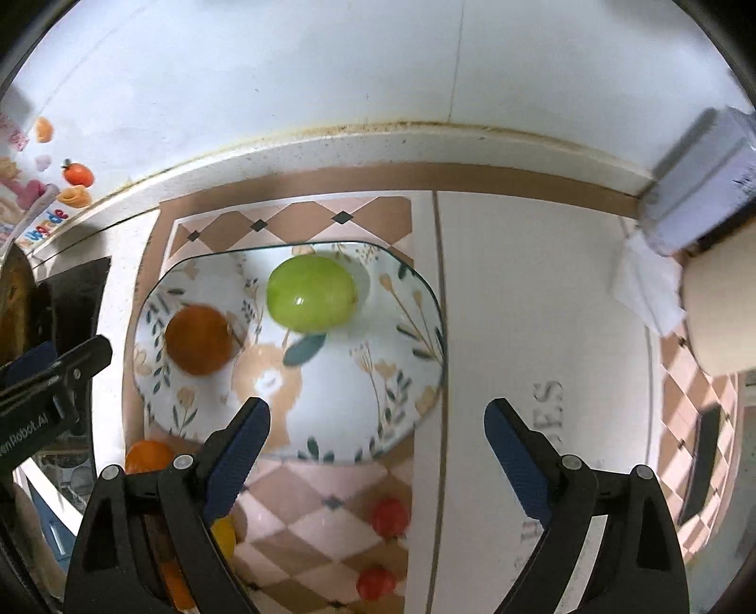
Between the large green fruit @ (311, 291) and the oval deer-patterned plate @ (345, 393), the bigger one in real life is the oval deer-patterned plate.
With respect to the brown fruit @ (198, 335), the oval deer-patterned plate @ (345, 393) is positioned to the right in the frame.
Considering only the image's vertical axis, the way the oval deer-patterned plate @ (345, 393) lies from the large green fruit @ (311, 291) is down.
